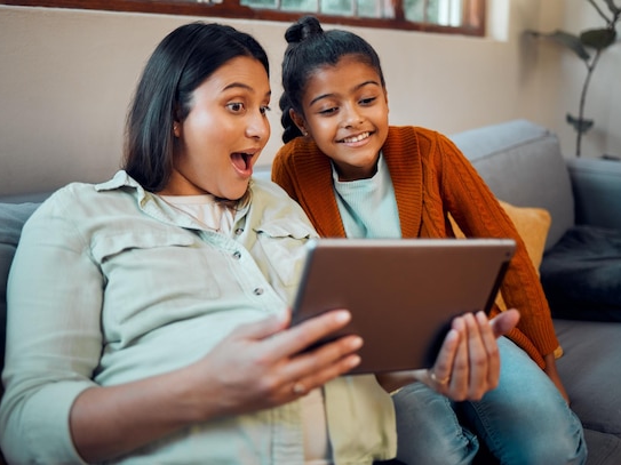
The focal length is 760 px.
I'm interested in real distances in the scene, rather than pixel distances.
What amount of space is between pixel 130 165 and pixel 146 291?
1.08ft

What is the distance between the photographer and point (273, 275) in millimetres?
1260

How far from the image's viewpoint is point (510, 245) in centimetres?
97

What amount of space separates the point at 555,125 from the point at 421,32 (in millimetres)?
1268

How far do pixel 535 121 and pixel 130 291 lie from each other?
3.08 meters

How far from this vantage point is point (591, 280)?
2111 millimetres

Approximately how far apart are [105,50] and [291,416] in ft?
3.73

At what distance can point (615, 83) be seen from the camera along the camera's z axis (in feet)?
12.1

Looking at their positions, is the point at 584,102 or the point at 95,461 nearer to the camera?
the point at 95,461

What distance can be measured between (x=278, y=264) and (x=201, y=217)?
6.8 inches

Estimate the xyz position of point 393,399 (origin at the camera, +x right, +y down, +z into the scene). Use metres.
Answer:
(0.15, 0.30, 1.38)

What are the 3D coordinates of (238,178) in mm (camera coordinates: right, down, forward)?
(-124, -93, 1316)

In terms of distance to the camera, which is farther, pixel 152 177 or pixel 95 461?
pixel 152 177

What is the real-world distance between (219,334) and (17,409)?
0.27 m

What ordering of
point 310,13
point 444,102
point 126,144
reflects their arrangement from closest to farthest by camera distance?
point 126,144 → point 310,13 → point 444,102

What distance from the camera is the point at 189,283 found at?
113 centimetres

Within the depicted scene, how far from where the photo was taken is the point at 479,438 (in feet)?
4.71

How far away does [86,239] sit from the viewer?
1.14m

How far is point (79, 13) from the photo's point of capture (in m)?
1.71

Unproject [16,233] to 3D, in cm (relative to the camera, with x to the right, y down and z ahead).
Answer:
(-48, 0, 125)

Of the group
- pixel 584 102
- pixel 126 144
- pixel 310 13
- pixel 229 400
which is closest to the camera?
pixel 229 400

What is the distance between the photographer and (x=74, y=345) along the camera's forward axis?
1.04 m

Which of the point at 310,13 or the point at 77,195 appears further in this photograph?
the point at 310,13
